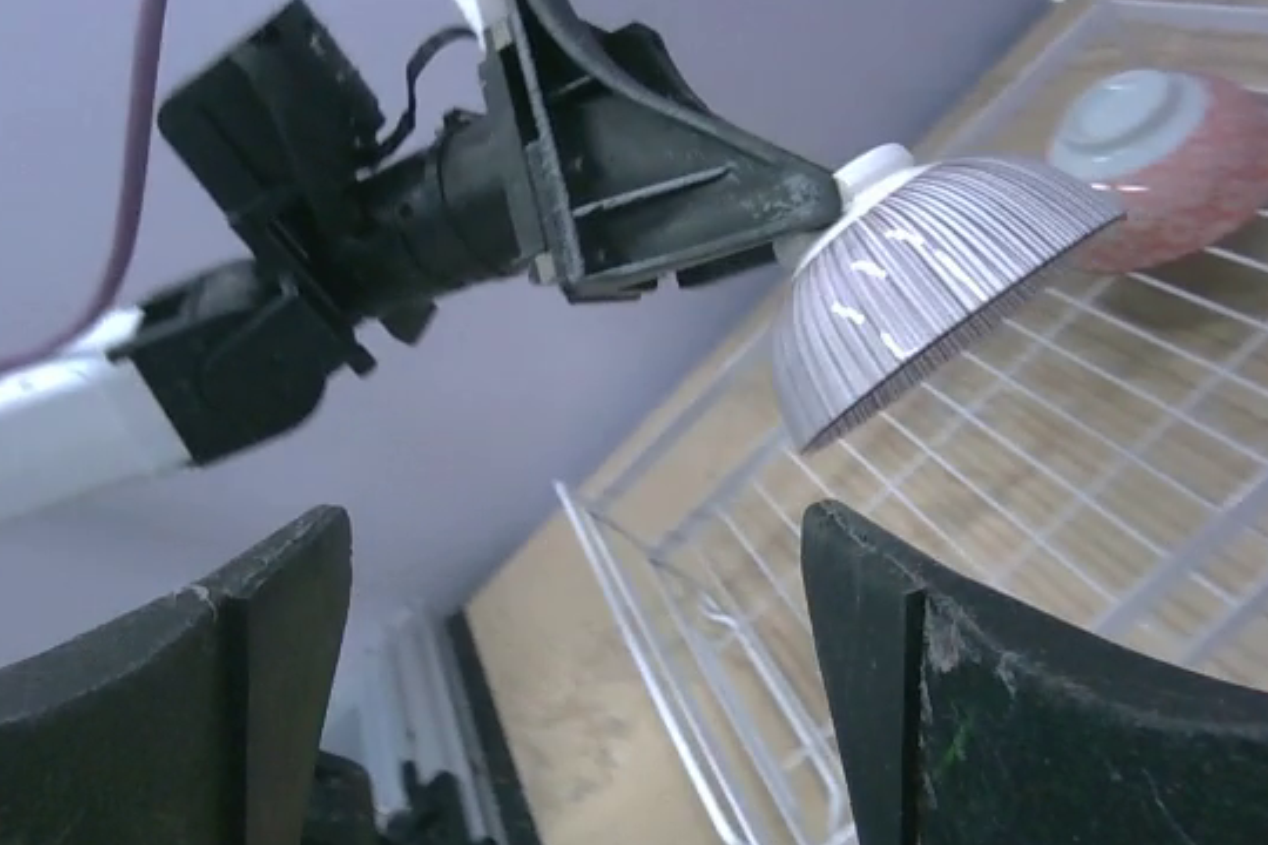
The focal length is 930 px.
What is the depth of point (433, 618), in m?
0.800
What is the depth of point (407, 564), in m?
0.785
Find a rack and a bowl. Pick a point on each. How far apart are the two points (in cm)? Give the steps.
Rack: at (1111, 461), depth ≈ 45.5 cm
Bowl: at (1189, 149), depth ≈ 42.3 cm
Offset in the image plane ≈ 14.8 cm
Depth offset = 45.5 − 42.3 = 3.2 cm
Total distance = √(offset in the image plane² + depth offset²) = √(14.8² + 3.2²) = 15.1 cm
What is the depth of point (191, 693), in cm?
8.9
